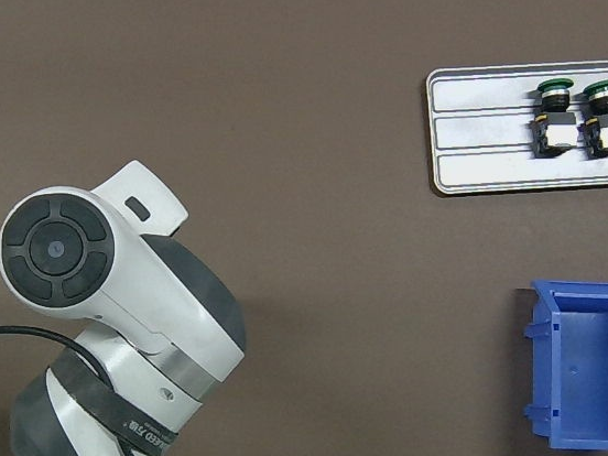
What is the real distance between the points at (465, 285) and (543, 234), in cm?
10.8
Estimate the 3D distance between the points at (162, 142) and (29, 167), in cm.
15.6
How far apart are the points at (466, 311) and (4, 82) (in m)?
0.59
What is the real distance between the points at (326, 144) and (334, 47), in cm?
11.5
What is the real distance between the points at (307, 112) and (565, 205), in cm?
31.4
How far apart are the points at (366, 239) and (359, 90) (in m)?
0.17
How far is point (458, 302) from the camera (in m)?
0.85
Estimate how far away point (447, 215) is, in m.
0.87
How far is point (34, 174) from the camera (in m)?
0.87
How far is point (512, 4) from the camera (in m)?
0.89
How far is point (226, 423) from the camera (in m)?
0.84
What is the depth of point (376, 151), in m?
0.88
